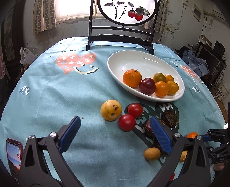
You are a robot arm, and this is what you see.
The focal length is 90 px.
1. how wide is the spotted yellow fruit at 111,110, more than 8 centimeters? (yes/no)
No.
